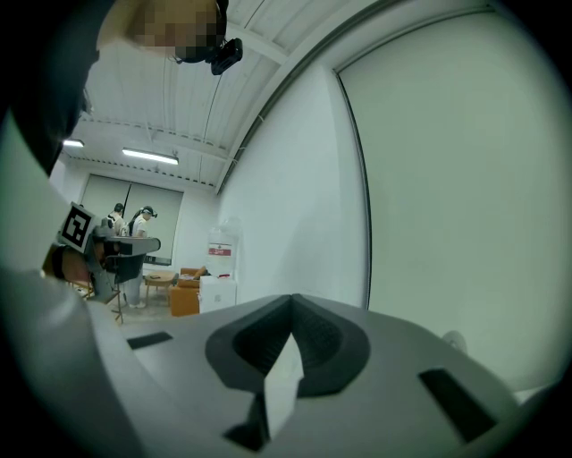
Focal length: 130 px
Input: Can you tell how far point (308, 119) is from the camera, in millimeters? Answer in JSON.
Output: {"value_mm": 633}
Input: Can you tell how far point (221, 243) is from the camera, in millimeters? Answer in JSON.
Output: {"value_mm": 1127}
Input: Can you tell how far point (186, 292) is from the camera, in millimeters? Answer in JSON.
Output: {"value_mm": 1383}
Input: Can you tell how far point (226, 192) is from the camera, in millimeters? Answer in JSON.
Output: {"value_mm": 2756}
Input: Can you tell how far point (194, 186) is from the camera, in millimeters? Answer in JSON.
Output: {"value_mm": 3804}
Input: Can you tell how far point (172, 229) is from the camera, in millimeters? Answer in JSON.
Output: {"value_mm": 3398}
